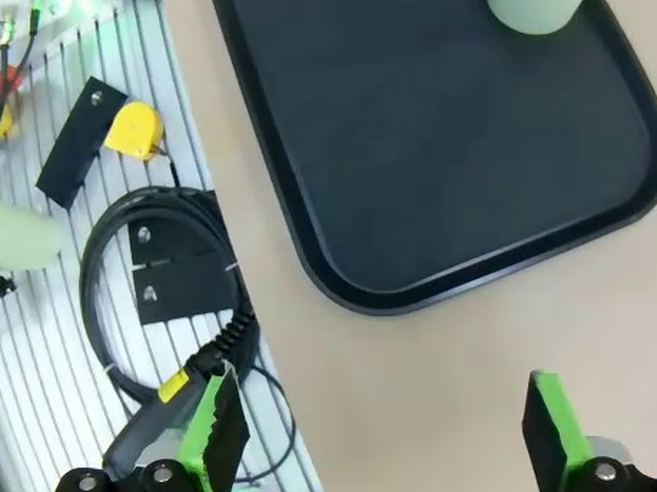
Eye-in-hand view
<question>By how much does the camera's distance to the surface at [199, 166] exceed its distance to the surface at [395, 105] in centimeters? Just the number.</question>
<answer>18.7</answer>
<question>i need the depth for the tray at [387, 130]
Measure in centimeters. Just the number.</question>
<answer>34.0</answer>
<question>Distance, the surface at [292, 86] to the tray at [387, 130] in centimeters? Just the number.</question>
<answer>7.6</answer>
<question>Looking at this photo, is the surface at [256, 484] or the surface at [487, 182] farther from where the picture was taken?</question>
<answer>surface at [256, 484]</answer>
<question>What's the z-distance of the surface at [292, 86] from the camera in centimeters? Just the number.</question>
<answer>35.6</answer>
